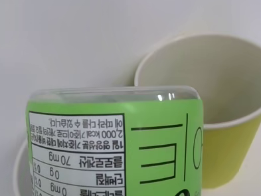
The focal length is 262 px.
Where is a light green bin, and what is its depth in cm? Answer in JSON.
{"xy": [221, 103], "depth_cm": 48.4}
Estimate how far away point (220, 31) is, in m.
0.517
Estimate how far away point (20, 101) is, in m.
0.356
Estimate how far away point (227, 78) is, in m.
0.452
